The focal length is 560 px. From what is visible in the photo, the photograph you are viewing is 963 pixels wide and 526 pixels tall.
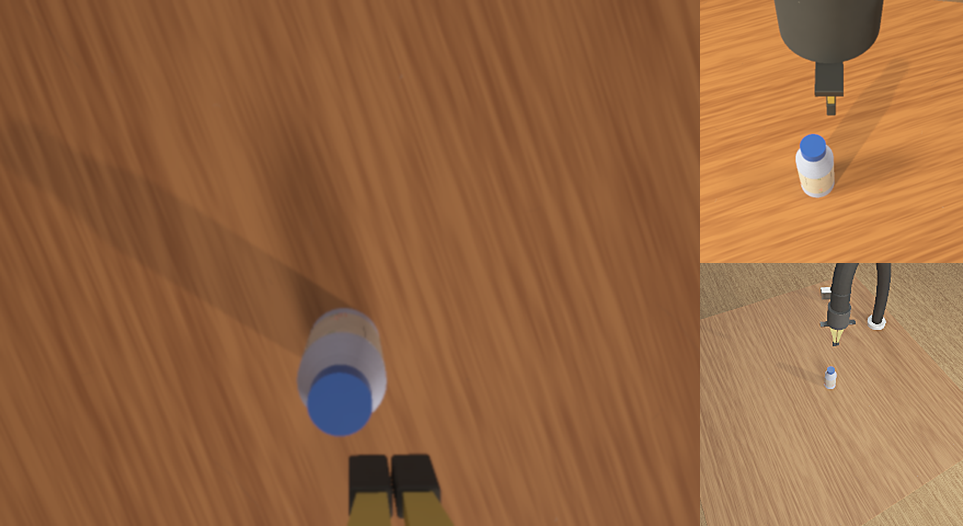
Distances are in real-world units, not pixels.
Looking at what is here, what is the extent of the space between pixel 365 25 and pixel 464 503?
1.027 ft

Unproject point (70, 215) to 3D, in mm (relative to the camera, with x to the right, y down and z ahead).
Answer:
(-177, -30, 354)

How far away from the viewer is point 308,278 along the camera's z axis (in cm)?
35.8

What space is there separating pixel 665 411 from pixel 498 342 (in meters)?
0.118

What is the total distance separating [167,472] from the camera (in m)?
0.374

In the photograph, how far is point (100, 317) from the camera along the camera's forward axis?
1.186 ft

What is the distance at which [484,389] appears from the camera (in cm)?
36.5

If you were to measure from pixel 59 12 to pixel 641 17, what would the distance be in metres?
0.353

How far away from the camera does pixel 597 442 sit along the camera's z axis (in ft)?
1.209

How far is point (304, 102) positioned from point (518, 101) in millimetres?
132

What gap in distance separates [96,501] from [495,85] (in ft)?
1.230

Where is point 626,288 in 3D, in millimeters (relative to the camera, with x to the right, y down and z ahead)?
(175, 16, 357)

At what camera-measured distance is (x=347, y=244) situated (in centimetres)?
35.5

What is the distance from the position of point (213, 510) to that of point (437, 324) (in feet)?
0.642

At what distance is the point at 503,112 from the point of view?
0.344 metres

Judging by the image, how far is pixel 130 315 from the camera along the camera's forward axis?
361 millimetres

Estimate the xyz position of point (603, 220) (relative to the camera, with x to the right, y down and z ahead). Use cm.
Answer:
(15.8, -2.7, 35.2)

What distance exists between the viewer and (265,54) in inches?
13.45
